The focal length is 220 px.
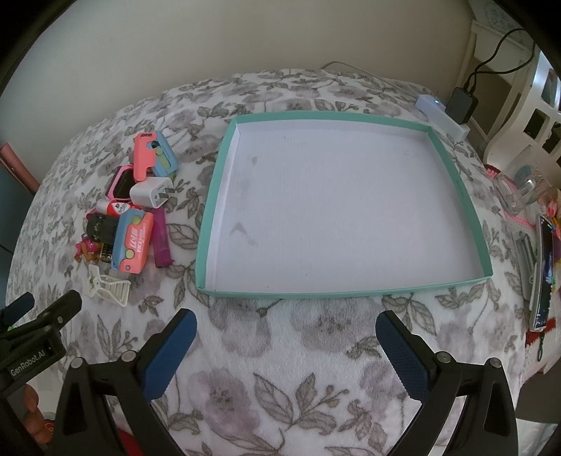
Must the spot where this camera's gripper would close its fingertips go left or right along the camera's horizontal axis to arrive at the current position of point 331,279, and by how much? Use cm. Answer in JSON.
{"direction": "right", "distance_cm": 4.1}

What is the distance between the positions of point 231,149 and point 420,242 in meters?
0.250

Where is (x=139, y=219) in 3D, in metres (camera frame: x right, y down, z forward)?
(-0.159, -0.031, 0.198)

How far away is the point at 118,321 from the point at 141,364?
0.193 m

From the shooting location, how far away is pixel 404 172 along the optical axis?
231mm

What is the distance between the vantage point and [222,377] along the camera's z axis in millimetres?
161

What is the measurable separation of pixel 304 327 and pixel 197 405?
0.422 ft

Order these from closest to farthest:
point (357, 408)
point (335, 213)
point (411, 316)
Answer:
point (357, 408)
point (411, 316)
point (335, 213)

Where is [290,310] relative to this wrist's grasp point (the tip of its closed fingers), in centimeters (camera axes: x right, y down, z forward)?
(0.5, 1.8, 5.4)

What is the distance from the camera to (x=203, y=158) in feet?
0.876

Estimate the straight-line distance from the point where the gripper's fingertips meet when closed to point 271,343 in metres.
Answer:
0.064

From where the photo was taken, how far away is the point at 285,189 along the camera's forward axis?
23.0 cm

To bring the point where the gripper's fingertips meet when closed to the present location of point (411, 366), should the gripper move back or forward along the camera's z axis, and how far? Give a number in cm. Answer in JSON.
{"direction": "back", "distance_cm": 6.4}

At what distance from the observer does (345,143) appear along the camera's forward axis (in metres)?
0.255

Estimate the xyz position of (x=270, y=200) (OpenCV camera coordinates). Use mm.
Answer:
(-14, -49, 226)

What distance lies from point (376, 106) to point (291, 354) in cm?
39.7

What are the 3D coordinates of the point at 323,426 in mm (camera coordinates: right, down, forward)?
(34, 154, 136)

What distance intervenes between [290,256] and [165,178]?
0.598 feet

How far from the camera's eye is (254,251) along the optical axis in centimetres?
20.5

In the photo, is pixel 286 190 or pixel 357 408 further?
pixel 286 190

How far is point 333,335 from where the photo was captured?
17.1 cm

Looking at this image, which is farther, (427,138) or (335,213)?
(427,138)

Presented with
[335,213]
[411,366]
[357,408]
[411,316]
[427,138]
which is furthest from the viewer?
[427,138]

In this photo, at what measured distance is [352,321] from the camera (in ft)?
0.571

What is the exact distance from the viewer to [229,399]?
152 mm

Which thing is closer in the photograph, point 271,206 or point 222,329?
point 222,329

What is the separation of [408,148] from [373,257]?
18.6cm
